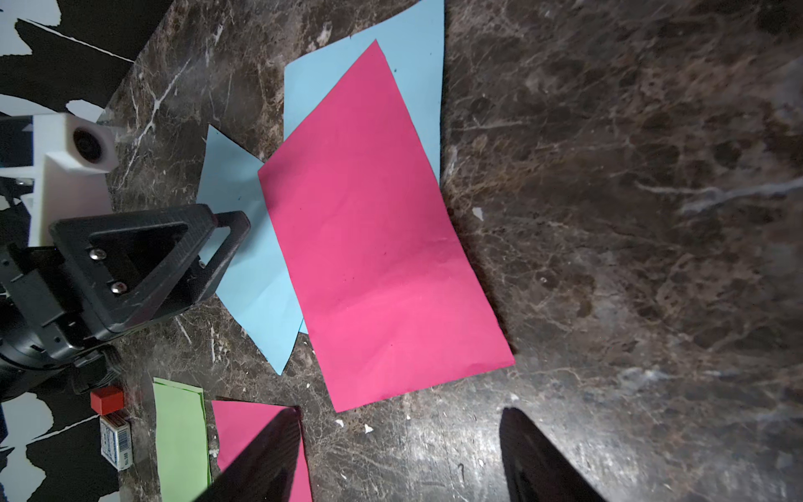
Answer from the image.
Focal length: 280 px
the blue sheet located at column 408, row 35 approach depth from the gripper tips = 15 cm
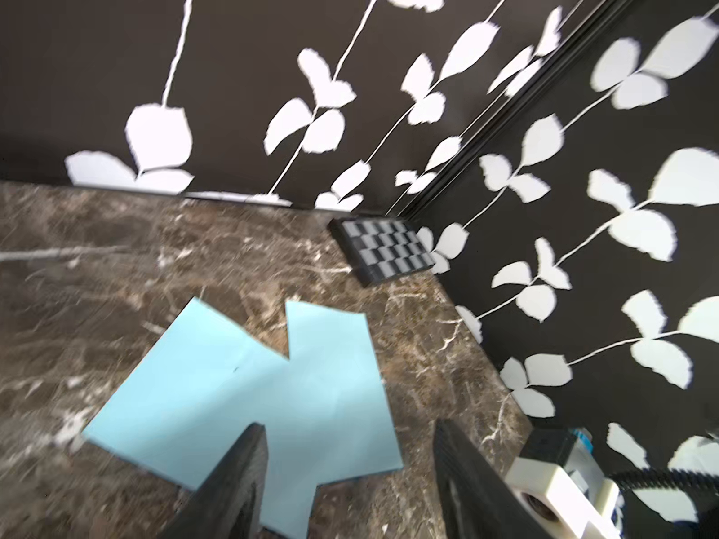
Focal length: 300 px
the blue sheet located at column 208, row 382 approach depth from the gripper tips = 16 cm
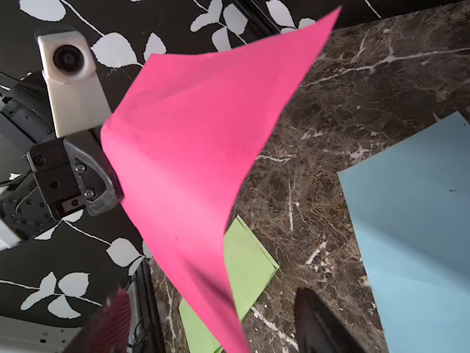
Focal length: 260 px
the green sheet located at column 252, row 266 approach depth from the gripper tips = 24 cm
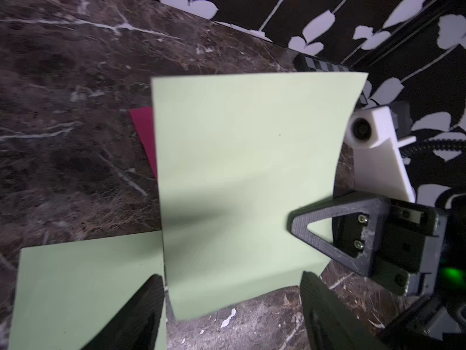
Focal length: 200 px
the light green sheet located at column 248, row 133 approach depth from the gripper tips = 6 cm
